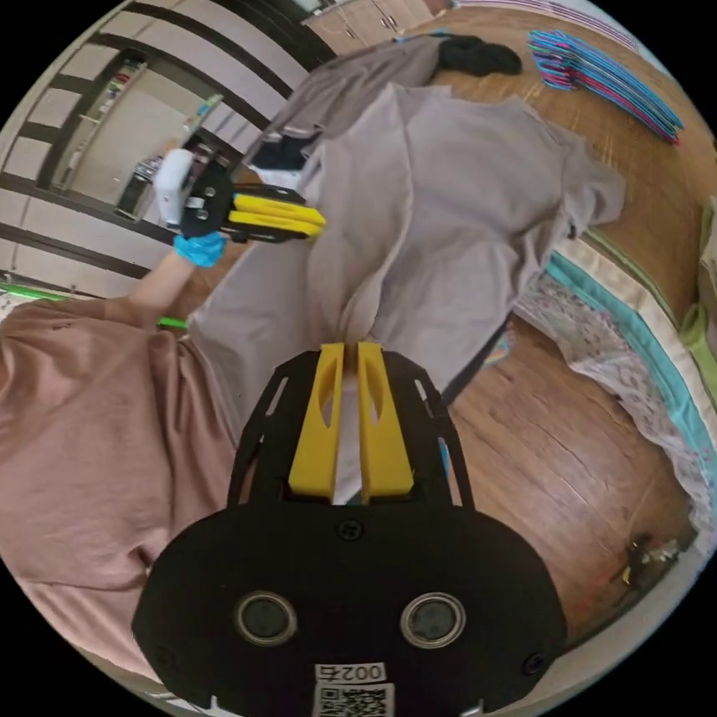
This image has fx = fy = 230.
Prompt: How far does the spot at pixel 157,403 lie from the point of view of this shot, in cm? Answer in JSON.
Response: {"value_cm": 29.4}

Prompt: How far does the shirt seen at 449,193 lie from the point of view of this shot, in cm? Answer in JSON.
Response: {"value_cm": 30.3}

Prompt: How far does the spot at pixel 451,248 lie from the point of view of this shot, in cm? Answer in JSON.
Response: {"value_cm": 29.2}

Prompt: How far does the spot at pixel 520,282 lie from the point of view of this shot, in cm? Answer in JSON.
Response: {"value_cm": 25.6}

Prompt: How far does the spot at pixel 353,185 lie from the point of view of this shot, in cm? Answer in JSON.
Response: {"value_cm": 37.6}

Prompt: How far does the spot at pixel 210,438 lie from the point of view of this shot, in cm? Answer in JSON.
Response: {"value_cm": 29.2}

